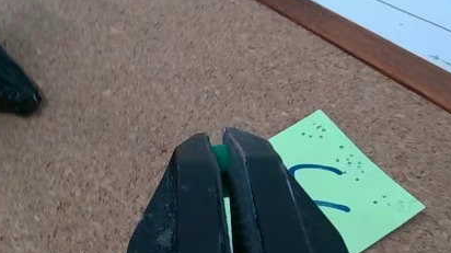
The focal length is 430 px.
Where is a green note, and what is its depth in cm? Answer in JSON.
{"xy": [362, 202], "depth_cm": 14.7}
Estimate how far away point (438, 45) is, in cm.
21.4
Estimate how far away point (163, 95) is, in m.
0.191
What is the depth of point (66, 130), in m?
0.183
